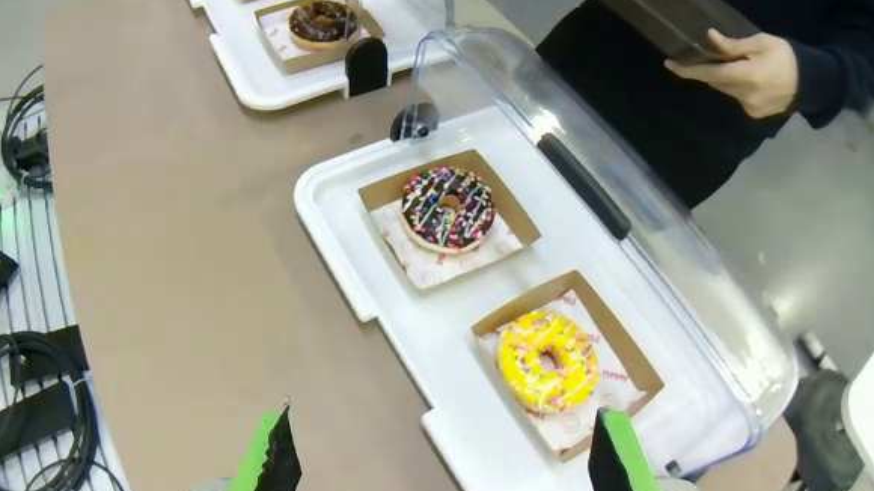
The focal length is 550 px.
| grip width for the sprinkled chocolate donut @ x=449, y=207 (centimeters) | 9.0 |
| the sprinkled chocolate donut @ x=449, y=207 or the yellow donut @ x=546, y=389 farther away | sprinkled chocolate donut |
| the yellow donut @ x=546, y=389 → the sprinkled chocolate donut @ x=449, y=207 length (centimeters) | 20.4 |
